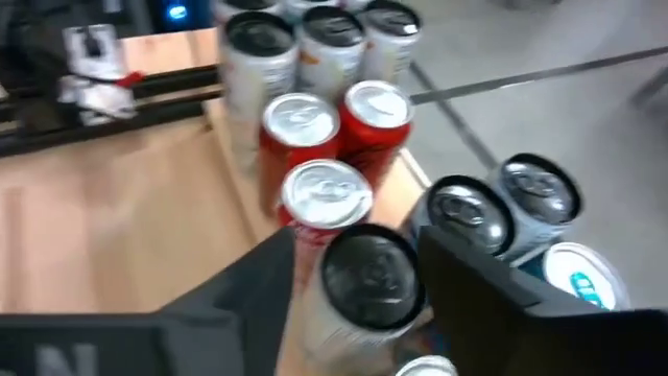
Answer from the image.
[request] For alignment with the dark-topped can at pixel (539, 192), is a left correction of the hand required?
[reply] No
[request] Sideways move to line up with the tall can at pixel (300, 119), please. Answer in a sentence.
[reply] Relative to the jaws, the side-to-side position of the tall can at pixel (300, 119) is 3.4 centimetres to the left.
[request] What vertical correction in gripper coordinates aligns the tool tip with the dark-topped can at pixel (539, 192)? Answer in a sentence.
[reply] The up/down offset of the dark-topped can at pixel (539, 192) from the tool axis, in the end effector's frame, is 2.2 centimetres down.
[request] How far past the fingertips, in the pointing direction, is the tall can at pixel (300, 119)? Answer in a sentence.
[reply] Along the gripper's pointing direction, the tall can at pixel (300, 119) lies ahead of the fingertips by 15.8 centimetres.
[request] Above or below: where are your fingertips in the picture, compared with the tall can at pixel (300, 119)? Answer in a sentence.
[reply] In the picture, the fingertips are below the tall can at pixel (300, 119).
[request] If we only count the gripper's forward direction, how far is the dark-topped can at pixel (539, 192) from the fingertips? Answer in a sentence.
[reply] The gripper's remaining advance to be level with the dark-topped can at pixel (539, 192) is 10.0 centimetres.
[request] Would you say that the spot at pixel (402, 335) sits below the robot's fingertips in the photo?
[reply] Yes.
